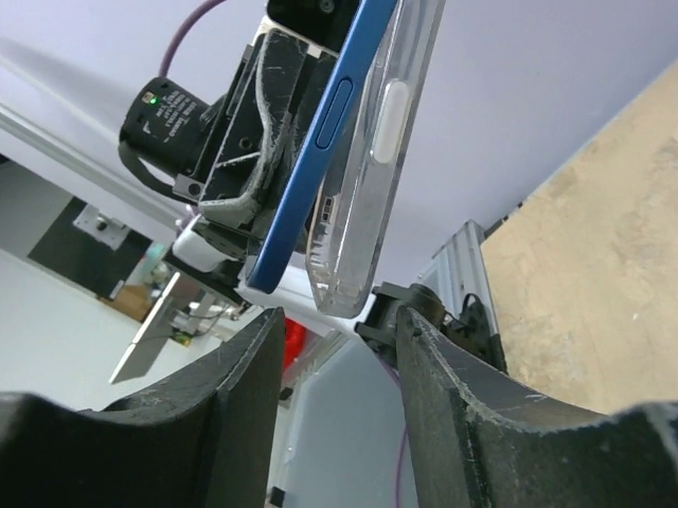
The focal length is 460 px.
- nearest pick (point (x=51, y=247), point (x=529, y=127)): point (x=529, y=127)
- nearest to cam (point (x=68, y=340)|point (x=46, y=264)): point (x=46, y=264)
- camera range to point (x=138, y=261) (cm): 122.1
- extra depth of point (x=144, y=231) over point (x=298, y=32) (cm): 85.6
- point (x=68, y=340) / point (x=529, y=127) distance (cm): 277.4
